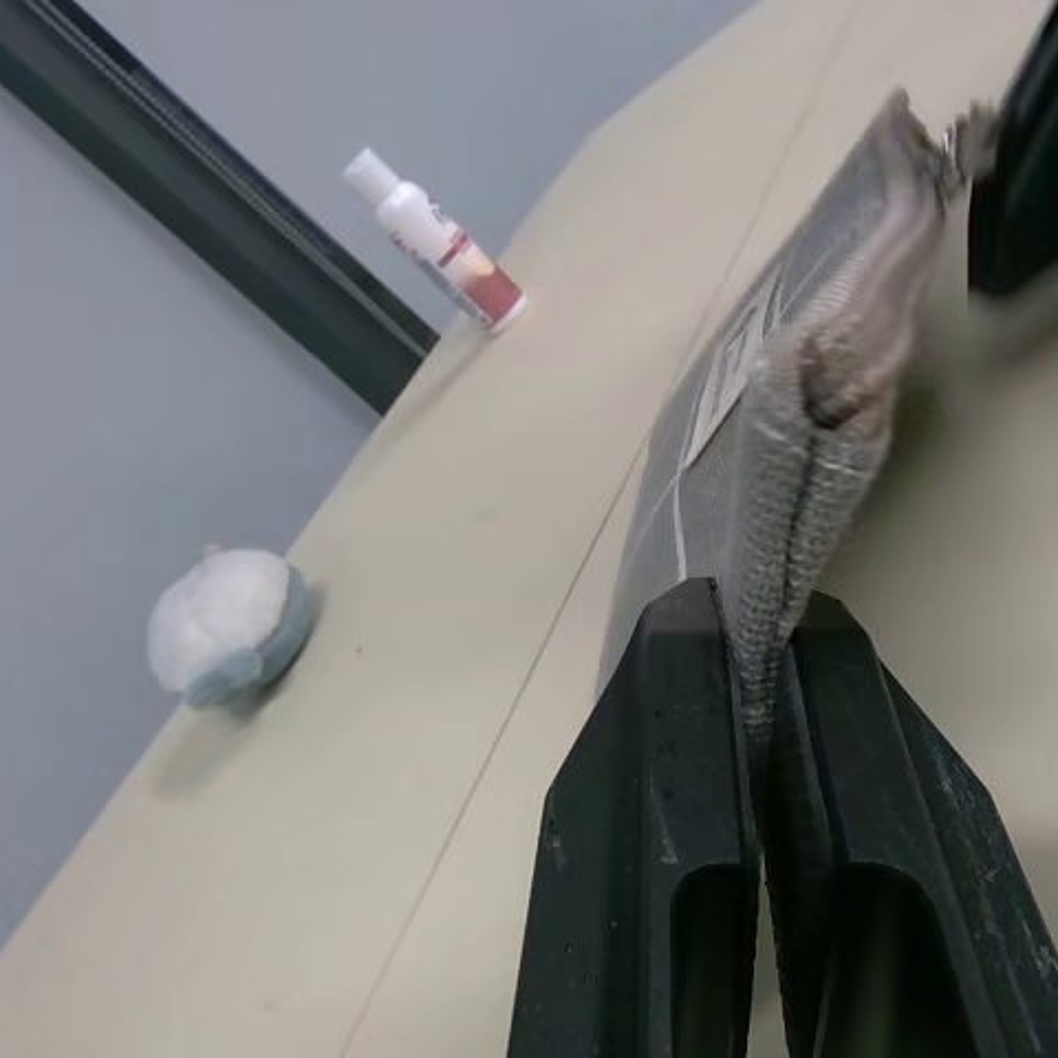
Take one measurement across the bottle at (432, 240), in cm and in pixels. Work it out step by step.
Real span: about 3.4 cm
Edges: (414, 259), (451, 221)
Apparent span = sqrt((451 - 414)^2 + (259 - 221)^2) = 53 px
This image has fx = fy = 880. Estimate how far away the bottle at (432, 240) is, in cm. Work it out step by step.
Depth = focal length * real span / apparent span = 880 * 3.4 / 53 = 56.5 cm
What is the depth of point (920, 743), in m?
0.068
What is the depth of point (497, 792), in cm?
23.6
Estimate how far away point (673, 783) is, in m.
0.063
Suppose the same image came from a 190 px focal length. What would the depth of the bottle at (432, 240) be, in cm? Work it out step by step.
Depth = focal length * real span / apparent span = 190 * 3.4 / 53 = 12.2 cm
